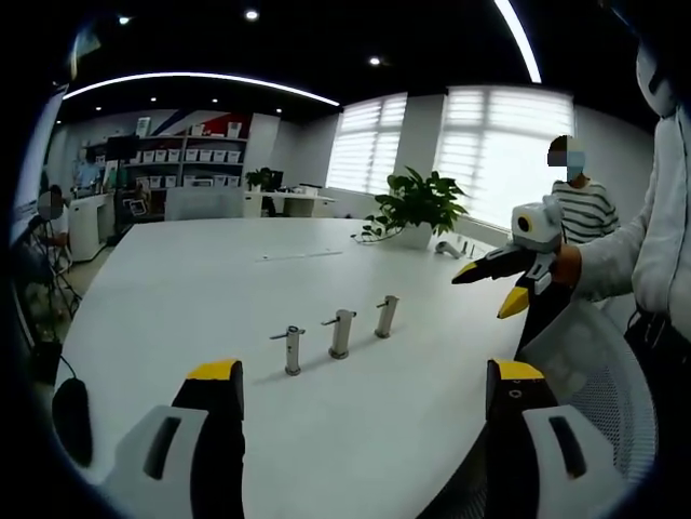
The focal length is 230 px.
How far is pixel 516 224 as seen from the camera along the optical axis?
0.274m

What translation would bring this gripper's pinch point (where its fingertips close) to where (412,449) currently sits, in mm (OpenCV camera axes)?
(46, 117, 45)

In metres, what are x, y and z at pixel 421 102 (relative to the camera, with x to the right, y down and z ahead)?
(0.860, -2.305, 2.572)

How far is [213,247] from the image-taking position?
0.570 meters

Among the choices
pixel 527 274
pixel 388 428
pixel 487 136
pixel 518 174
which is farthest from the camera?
pixel 487 136

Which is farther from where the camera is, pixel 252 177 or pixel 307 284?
pixel 252 177

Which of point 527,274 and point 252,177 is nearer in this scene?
point 527,274

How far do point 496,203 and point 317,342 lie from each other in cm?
250.1

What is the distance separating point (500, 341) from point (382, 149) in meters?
3.502

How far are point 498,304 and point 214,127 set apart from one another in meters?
5.823

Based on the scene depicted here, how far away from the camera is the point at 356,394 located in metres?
0.225

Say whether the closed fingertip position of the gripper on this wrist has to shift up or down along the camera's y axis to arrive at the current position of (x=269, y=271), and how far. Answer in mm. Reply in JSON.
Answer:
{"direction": "up", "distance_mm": 41}

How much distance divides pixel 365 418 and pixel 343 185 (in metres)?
4.125

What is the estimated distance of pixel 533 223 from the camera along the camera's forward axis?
0.798 ft

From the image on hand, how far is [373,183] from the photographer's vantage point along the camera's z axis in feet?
11.433

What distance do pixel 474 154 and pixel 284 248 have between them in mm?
2525

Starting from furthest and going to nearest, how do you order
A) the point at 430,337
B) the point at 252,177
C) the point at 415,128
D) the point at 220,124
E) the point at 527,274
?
the point at 220,124 > the point at 252,177 > the point at 415,128 > the point at 430,337 > the point at 527,274

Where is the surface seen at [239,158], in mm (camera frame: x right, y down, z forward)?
(-2710, -2349, 4152)

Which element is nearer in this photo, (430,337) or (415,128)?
(430,337)

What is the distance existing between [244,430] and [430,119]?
10.945ft

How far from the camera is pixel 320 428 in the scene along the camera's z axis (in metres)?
0.173

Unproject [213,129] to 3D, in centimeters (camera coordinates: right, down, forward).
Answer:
(-334.9, -305.3, 368.2)

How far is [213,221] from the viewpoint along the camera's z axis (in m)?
0.886

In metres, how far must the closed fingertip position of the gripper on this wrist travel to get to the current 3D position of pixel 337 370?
0.162

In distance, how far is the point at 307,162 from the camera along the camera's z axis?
4.736 meters

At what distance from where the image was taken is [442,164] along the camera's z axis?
255.0 centimetres

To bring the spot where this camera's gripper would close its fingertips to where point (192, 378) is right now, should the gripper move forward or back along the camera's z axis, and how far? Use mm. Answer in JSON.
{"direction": "back", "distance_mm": 44}
